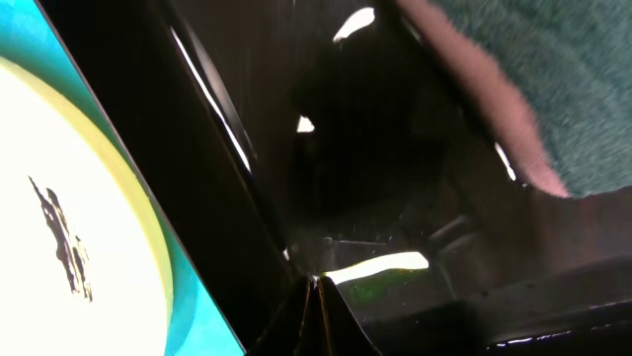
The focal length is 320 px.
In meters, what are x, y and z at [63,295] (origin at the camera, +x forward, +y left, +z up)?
(0.145, 0.114, -0.054)

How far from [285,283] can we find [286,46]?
84mm

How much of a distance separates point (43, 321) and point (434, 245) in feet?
0.596

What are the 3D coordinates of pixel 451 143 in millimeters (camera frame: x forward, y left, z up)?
(102, -44, 10)

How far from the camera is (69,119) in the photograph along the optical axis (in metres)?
0.115

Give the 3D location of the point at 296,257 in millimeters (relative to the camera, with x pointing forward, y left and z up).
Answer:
(123, 6, -31)

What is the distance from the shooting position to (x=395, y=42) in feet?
0.311

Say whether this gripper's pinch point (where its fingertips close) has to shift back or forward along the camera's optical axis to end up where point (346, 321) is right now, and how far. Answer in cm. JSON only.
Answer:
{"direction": "back", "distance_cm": 2.9}

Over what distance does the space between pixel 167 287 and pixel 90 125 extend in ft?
0.227

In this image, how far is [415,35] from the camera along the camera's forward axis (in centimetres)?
9.3

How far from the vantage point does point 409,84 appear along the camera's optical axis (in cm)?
9.8

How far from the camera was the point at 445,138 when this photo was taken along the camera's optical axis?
102 millimetres

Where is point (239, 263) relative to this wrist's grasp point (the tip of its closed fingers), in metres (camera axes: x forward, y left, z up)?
(0.010, 0.024, 0.006)

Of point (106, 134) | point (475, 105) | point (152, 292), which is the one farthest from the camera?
point (152, 292)

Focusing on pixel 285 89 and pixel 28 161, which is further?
pixel 28 161

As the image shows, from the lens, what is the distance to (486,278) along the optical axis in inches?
4.53

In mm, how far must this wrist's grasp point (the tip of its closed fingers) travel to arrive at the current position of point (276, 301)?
27

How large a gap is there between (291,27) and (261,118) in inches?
1.18

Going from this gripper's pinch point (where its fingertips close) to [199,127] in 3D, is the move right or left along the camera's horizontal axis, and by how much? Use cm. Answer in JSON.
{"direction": "left", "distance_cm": 3.7}

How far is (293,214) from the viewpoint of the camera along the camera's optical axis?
117mm

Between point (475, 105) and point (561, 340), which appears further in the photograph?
point (561, 340)

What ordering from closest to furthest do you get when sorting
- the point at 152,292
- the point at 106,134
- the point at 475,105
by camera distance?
the point at 475,105
the point at 106,134
the point at 152,292

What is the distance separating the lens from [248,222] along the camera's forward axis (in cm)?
11.3

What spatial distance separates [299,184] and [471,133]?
58 millimetres

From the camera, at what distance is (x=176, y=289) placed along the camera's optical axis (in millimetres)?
135

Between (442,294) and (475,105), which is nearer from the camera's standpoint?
(475,105)

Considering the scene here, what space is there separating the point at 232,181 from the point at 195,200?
0.018m
